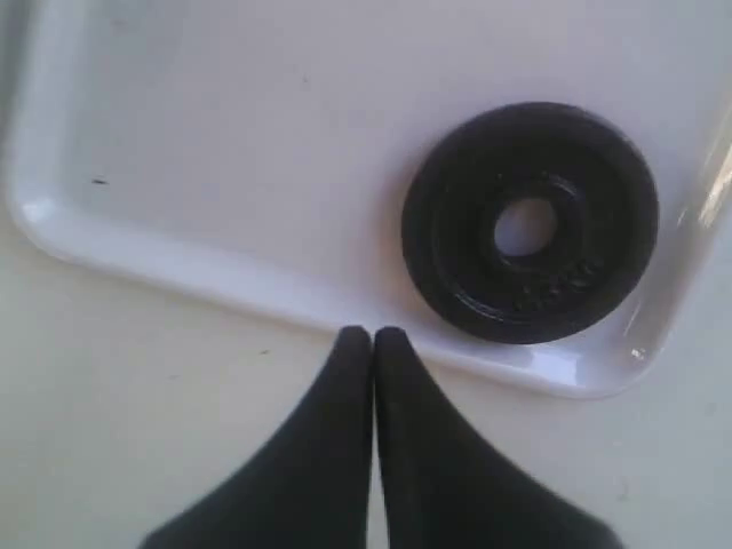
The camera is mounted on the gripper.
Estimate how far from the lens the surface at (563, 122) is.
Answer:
Its depth is about 0.196 m.
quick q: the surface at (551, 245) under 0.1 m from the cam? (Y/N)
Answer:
N
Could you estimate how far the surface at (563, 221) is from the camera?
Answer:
Close to 0.206 m.
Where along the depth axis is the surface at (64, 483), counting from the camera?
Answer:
About 0.250 m.
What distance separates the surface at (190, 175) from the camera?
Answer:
It's 0.216 m away.
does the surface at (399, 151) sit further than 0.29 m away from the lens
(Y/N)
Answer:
N
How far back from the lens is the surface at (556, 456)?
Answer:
0.242 m or so.
